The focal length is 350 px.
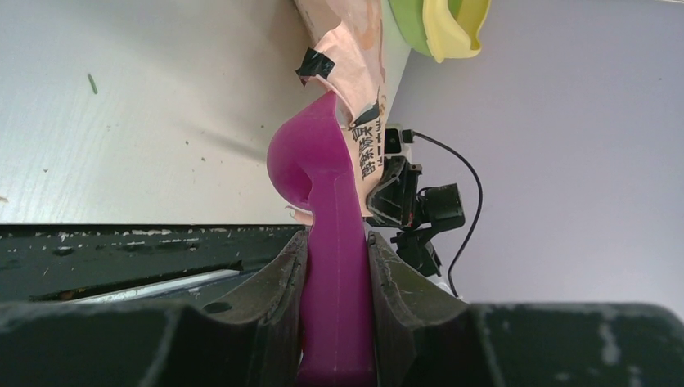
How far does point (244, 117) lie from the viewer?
34.5 cm

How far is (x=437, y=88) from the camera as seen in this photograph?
916 millimetres

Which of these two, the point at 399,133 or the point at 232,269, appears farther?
the point at 399,133

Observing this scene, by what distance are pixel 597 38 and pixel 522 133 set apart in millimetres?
276

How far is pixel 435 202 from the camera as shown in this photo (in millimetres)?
548

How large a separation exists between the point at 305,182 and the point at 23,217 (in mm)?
160

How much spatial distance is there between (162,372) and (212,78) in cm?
29.3

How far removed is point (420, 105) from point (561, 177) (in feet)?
1.248

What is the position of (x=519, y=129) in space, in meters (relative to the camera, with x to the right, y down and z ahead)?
(0.433, -0.156, 0.855)

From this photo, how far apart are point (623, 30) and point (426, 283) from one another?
3.397 ft

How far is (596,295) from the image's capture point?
789 mm

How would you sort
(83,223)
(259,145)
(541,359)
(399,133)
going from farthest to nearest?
1. (399,133)
2. (259,145)
3. (83,223)
4. (541,359)

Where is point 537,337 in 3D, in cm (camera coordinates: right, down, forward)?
(1.8, 1.3, 3.2)

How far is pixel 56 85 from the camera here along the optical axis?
186 millimetres

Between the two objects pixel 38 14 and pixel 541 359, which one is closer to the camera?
pixel 541 359

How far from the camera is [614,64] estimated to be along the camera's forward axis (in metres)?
0.806

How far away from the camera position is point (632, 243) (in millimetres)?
775

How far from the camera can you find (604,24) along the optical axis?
0.818m

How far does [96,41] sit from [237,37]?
0.123 meters

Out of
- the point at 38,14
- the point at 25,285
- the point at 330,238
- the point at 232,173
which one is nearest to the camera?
the point at 330,238

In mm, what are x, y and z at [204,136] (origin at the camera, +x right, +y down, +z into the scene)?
(-118, -49, 302)

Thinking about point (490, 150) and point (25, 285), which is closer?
point (25, 285)

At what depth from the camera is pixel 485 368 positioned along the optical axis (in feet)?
0.109
